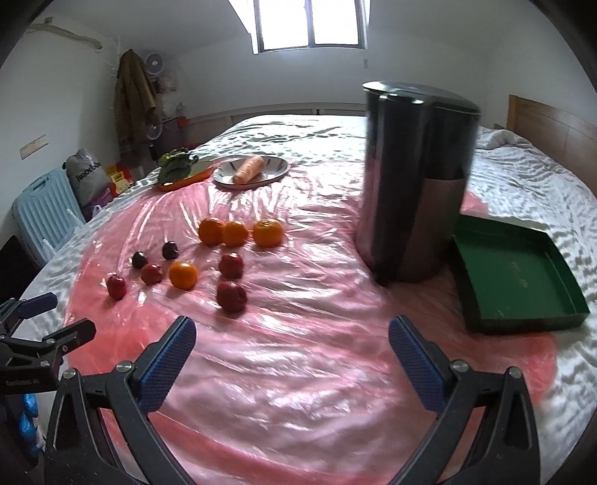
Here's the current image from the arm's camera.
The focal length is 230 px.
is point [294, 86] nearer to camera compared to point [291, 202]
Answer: no
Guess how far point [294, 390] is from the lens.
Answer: around 15.3 cm
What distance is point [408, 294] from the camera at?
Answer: around 24.8 cm
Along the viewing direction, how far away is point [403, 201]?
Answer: around 15.6 cm
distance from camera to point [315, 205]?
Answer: around 38.7 cm
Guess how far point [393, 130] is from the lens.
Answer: around 12.6 cm
